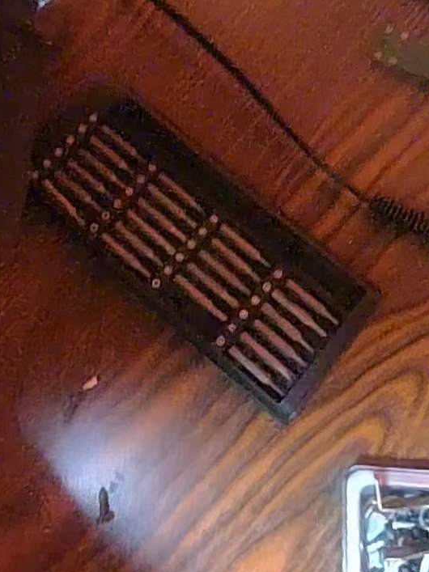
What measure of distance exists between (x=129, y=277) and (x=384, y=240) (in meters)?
0.109

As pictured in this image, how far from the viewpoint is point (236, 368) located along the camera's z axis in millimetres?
212

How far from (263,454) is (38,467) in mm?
88

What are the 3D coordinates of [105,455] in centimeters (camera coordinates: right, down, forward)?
(-4.2, 6.4, 22.5)

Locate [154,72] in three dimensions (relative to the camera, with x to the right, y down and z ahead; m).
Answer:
(-0.027, -0.099, 0.232)

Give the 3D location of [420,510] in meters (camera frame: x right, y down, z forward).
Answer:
(0.079, 0.083, 0.208)

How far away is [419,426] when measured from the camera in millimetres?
215

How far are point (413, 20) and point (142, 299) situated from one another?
0.593 ft

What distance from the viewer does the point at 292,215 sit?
221 millimetres

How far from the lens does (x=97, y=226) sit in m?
0.222

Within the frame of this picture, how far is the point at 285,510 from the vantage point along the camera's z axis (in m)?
0.217

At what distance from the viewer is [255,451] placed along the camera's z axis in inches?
8.62

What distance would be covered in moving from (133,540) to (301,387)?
86 mm

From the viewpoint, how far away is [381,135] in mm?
229

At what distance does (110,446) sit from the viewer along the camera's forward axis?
22.5 centimetres

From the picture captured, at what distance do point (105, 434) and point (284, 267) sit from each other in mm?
97

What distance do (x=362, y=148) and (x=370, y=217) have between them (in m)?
0.032

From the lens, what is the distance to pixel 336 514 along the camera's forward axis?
0.216 meters
